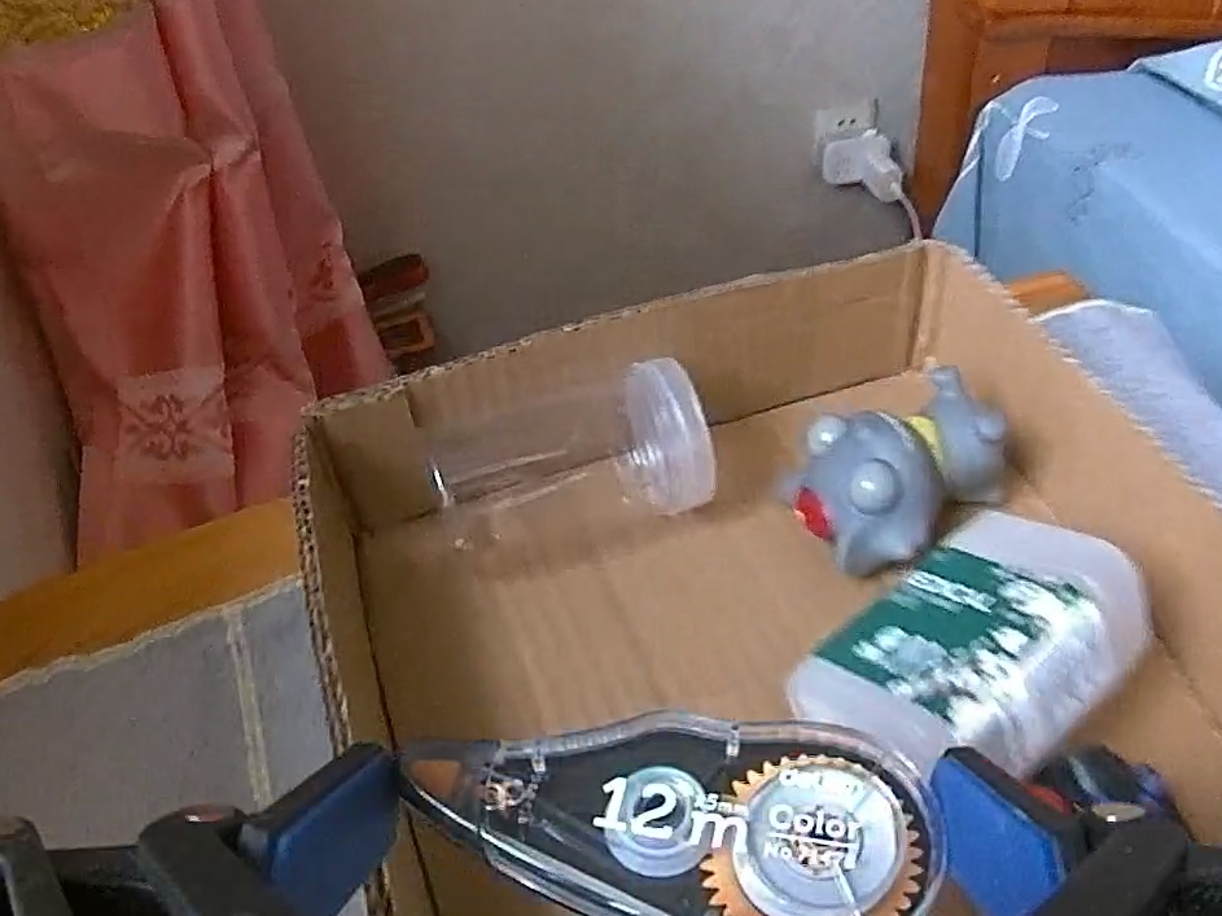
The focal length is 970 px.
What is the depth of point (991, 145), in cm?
88.3
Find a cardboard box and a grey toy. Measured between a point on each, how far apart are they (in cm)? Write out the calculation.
Cardboard box: at (609, 617), depth ≈ 30.6 cm
Grey toy: at (875, 482), depth ≈ 29.1 cm
Gap across the image ≈ 9.2 cm
Depth gap = 30.6 - 29.1 = 1.5 cm
Distance = √(gap across the image² + depth gap²) = √(9.2² + 1.5²) = 9.3 cm
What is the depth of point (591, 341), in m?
0.318
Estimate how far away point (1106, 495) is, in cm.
29.5
